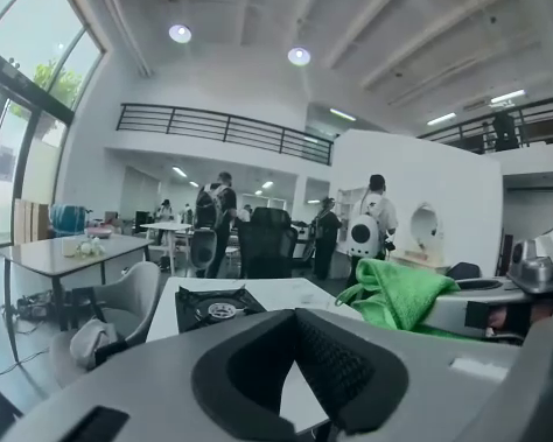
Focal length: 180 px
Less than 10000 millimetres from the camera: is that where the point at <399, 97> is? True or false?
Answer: True
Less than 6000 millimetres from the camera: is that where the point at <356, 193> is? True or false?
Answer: True
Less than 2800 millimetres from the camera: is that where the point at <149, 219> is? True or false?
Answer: False
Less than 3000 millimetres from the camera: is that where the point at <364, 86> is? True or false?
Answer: False
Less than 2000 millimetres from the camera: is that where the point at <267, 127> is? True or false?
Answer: False
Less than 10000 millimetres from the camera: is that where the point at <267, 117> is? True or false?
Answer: True
